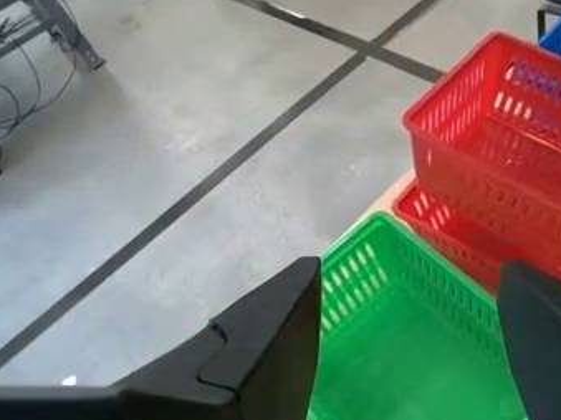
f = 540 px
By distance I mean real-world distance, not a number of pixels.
The spot at (156, 63) and the spot at (45, 105) sit about 2.0 ft from each other.
The spot at (171, 278) and the spot at (161, 113) sit about 3.2 ft from each other.
The spot at (308, 38) and the spot at (191, 159) sit about 2.8 ft from each other.
Between the spot at (156, 63) and the spot at (171, 278), the nearer to the camera turns out to be the spot at (171, 278).
The photo places the spot at (308, 38) at a depth of 8.3 ft.
The spot at (45, 105) has a depth from the camera of 9.6 ft.
The spot at (191, 159) sits 7.4 ft from the camera.
